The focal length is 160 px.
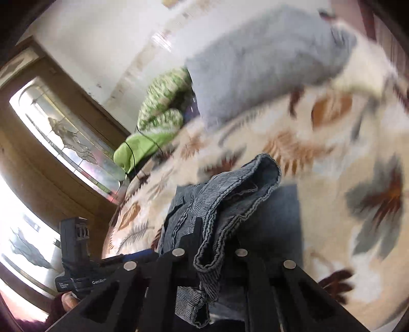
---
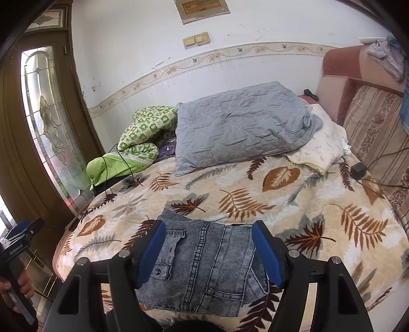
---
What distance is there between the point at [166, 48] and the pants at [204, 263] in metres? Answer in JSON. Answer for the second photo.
{"answer_m": 1.209}
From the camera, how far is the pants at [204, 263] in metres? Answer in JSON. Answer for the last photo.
{"answer_m": 0.262}
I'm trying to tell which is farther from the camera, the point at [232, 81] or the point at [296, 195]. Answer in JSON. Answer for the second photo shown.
{"answer": "point at [232, 81]"}
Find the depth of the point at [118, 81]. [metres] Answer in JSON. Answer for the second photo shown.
{"answer_m": 0.928}
